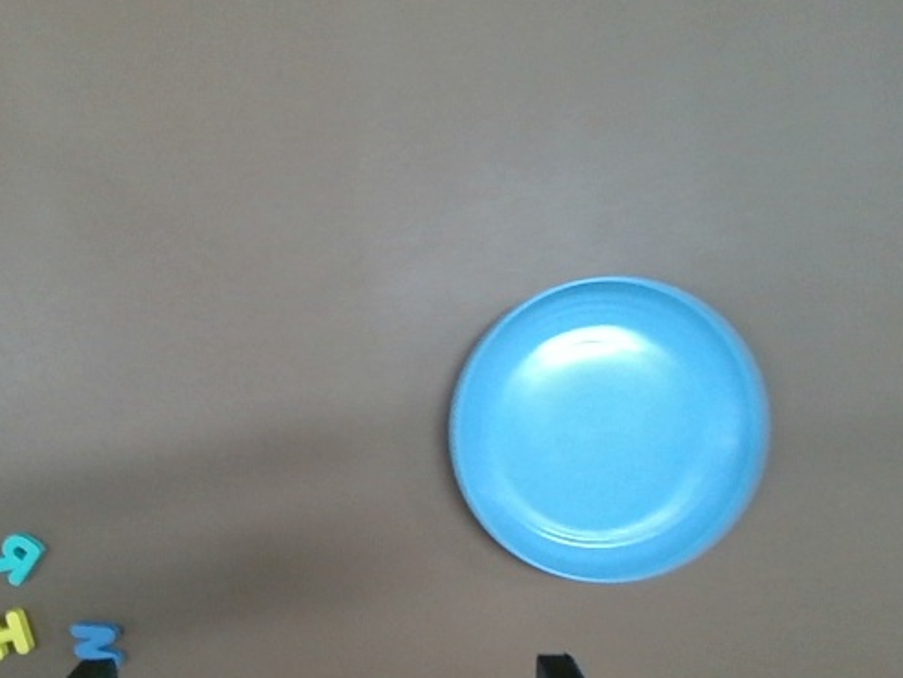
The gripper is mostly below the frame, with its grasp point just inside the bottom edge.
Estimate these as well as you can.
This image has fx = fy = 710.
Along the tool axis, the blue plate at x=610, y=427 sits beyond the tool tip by 31 centimetres.
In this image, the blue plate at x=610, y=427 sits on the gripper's right.
